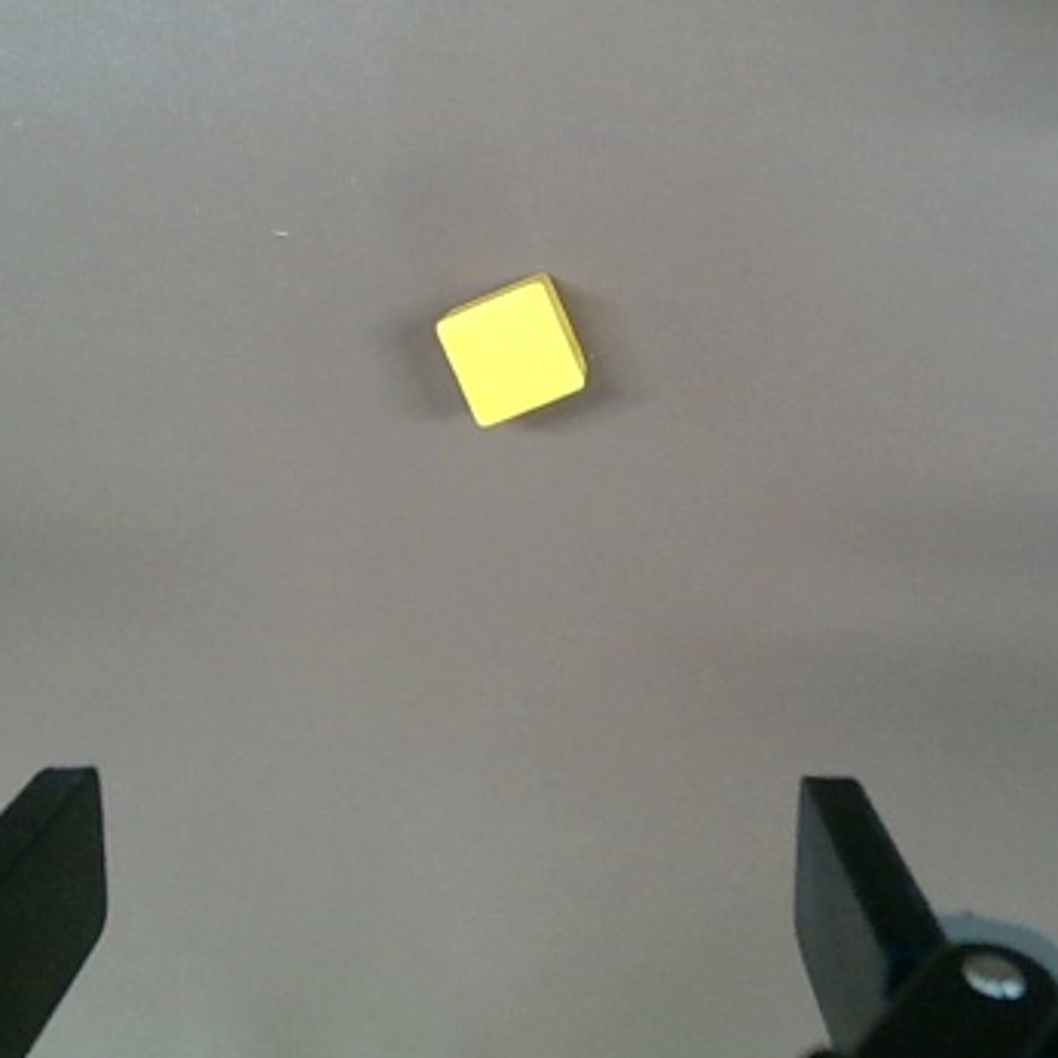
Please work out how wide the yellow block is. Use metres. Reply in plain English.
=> It's about 0.054 metres across.
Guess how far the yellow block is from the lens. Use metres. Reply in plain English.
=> I'd estimate 0.498 metres.
